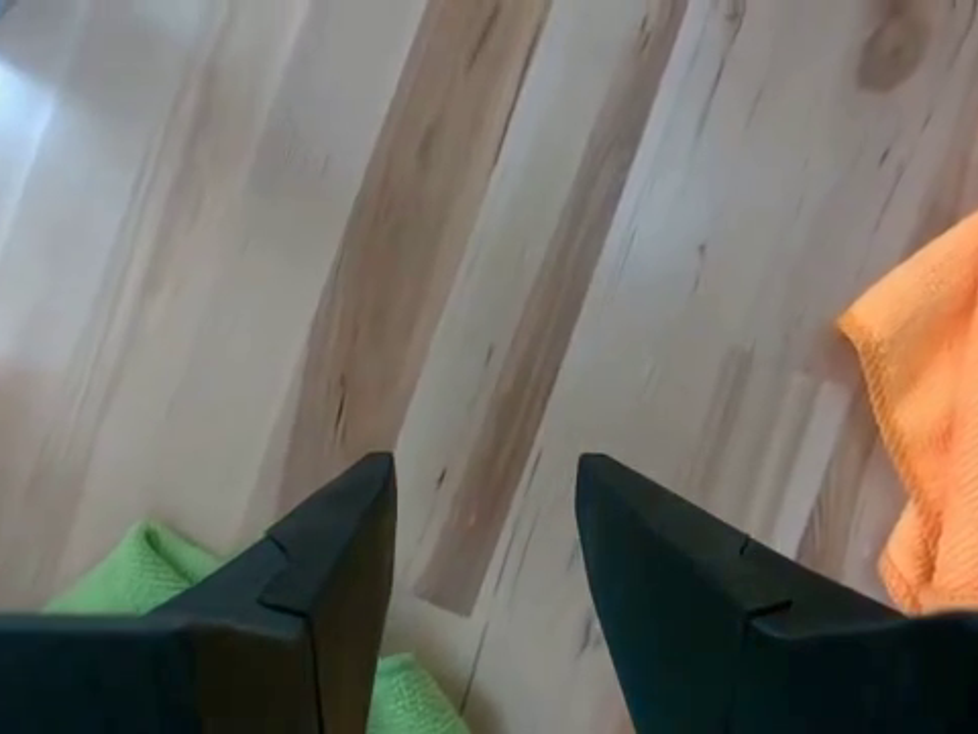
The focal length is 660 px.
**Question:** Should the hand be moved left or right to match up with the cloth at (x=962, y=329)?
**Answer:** Right.

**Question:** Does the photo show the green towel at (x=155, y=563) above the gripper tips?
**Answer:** No.

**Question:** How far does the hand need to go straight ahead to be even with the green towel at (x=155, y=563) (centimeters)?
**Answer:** 9.3cm.

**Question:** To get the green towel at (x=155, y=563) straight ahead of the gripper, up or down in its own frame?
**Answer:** Down.

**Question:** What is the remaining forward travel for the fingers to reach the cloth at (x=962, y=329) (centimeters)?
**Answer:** 8.7cm.

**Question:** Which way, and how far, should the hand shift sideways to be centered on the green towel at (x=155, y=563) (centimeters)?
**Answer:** Left 10.6cm.

